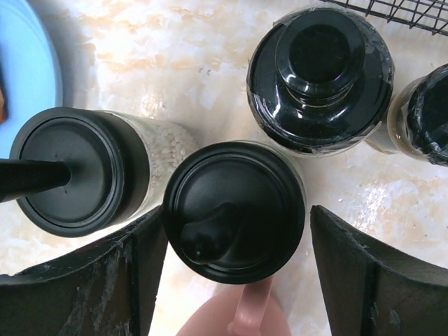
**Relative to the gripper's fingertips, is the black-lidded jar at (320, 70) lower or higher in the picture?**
higher

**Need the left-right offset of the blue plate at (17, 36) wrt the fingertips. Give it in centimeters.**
19.0 centimetres left

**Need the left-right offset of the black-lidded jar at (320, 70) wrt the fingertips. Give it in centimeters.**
2.4 centimetres right

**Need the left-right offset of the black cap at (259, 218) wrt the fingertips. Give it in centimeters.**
0.8 centimetres right

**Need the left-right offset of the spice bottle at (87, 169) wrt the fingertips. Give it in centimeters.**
6.7 centimetres left

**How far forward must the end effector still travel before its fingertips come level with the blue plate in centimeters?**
16.9 centimetres

